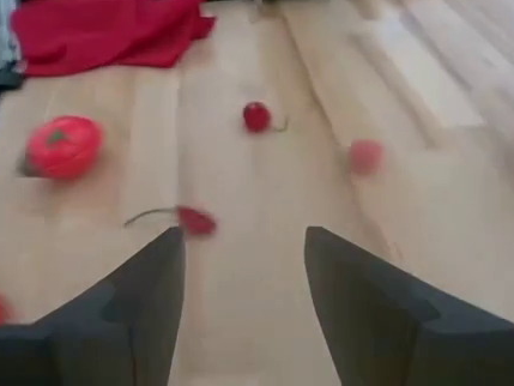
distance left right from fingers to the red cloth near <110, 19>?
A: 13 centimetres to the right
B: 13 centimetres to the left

B

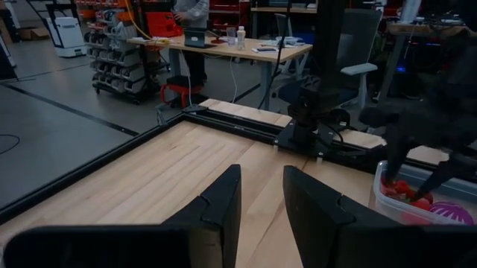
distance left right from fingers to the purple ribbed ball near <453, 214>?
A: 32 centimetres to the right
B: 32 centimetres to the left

A

